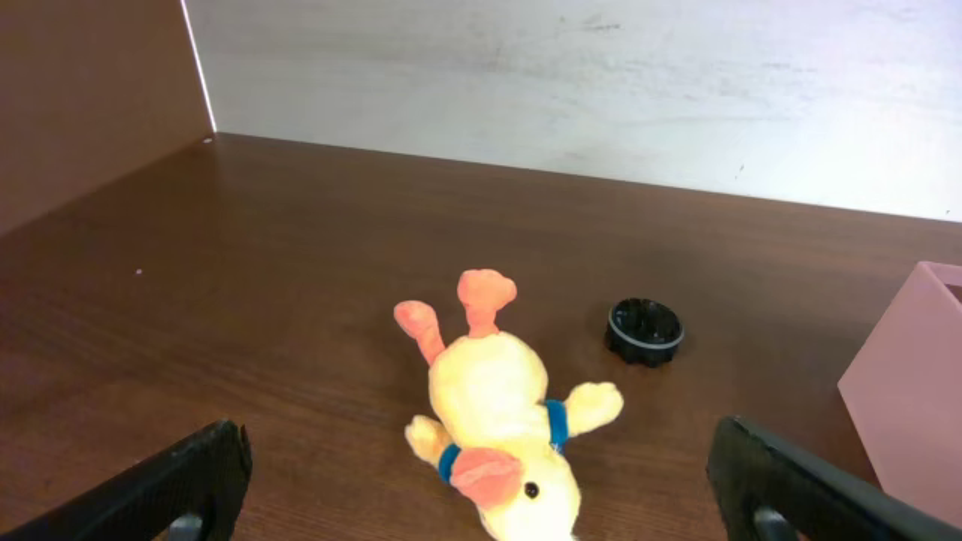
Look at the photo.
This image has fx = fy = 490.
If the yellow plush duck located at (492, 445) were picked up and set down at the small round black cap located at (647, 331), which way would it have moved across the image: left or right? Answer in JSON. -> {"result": "right"}
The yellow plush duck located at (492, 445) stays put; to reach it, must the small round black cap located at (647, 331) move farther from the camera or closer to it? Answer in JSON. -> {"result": "closer"}
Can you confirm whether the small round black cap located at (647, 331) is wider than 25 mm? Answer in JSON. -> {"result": true}
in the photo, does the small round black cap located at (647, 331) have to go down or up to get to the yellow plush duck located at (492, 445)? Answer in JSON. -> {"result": "down"}
